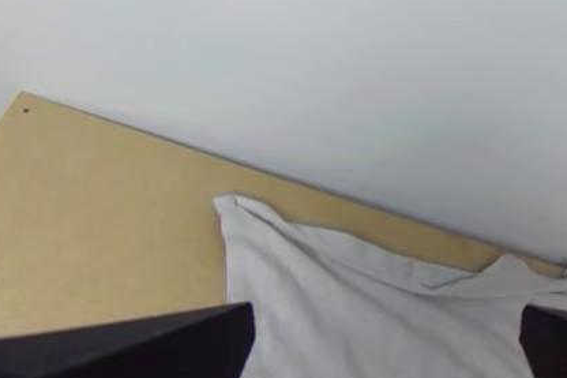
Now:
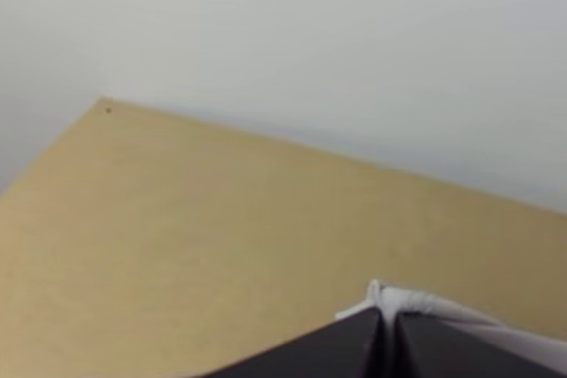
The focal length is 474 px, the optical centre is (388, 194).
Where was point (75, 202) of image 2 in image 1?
out of view
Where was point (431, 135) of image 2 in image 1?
[331, 154]
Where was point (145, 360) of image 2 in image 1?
out of view
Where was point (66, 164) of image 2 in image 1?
out of view
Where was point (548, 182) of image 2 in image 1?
[445, 203]
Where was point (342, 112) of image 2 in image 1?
[245, 126]
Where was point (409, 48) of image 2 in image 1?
[315, 77]
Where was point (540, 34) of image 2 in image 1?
[456, 78]
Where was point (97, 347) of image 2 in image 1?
out of view
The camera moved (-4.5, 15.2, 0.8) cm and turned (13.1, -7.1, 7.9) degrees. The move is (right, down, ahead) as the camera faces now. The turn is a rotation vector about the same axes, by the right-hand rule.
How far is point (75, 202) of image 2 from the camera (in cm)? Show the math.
Match in image 1: out of view, so can't triangulate
Depth ≈ 33.5 cm
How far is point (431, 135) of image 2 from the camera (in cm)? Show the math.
Match in image 1: (331, 154)
Lens distortion: small
Without the rotation = (331, 154) rotated by (-13.1, 7.1, -7.9) degrees = (392, 267)
Disparity in y = 267 − 135 = 132 px
Pixels from centre = 267 − 194 = 73 px
Depth = (focal length × move down − pixels from centre × move ahead) ÷ disparity = (474 × 15.2 − 73 × 0.8) ÷ 132 = (7204.8 − 58.4) ÷ 132 = 7146.4 ÷ 132 = 54.1 cm
